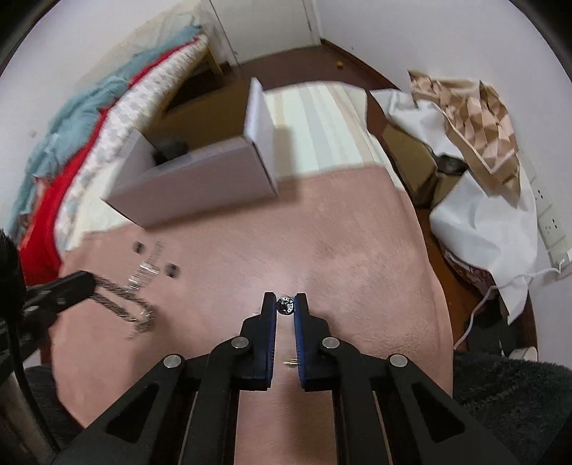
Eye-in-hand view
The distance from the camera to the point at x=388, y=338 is 13.3 cm.
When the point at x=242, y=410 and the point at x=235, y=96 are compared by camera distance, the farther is the point at x=235, y=96.
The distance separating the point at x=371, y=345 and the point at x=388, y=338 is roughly 1.3 cm.
